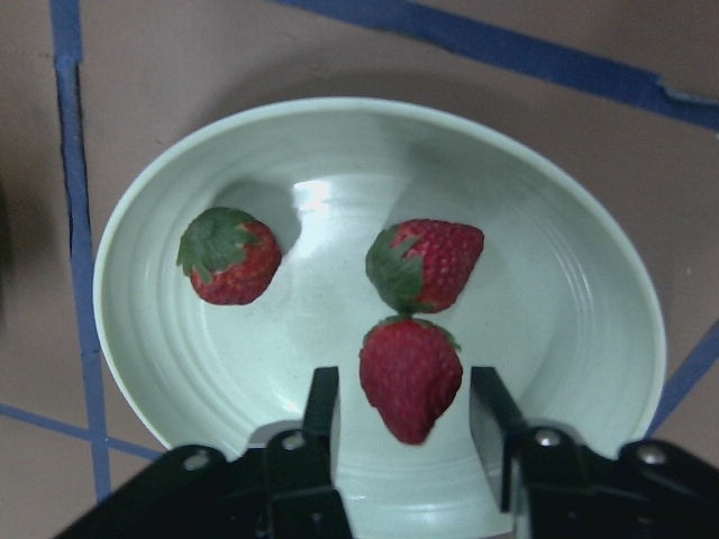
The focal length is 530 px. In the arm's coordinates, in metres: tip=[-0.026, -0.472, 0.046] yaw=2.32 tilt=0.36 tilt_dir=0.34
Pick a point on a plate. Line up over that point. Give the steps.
Plate: pixel (557, 308)
Spot straight below the gripper: (406, 395)
Offset right in the picture ≈ 0.047 m
Offset up in the picture ≈ 0.012 m
Picture right, in the arm's axes = (cos(yaw), sin(yaw)) = (cos(2.32), sin(2.32)) = (-0.681, 0.732)
Picture up, in the arm's axes = (-sin(yaw), cos(yaw)) = (-0.732, -0.681)
Move = offset right × picture right + offset up × picture up = 0.047 × (-0.681, 0.732) + 0.012 × (-0.732, -0.681) = (-0.041, 0.026) m
Goal = tip + move = (-0.026, -0.472) + (-0.041, 0.026) = (-0.067, -0.446) m
Distance to move = √((-0.041)² + 0.026²) = 0.049 m
Already lined up (within 0.02 m)? 0.049 ≥ 0.02, so no
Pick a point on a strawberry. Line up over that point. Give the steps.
Strawberry: pixel (228, 255)
Spot straight below the gripper: (406, 395)
Offset right in the picture ≈ -0.057 m
Offset up in the picture ≈ 0.038 m
Picture right, in the arm's axes = (cos(yaw), sin(yaw)) = (cos(2.32), sin(2.32)) = (-0.681, 0.732)
Picture up, in the arm's axes = (-sin(yaw), cos(yaw)) = (-0.732, -0.681)
Move = offset right × picture right + offset up × picture up = -0.057 × (-0.681, 0.732) + 0.038 × (-0.732, -0.681) = (0.011, -0.068) m
Goal = tip + move = (-0.026, -0.472) + (0.011, -0.068) = (-0.015, -0.540) m
Distance to move = √(0.011² + (-0.068)²) = 0.069 m
Already lined up (within 0.02 m)? 0.069 ≥ 0.02, so no
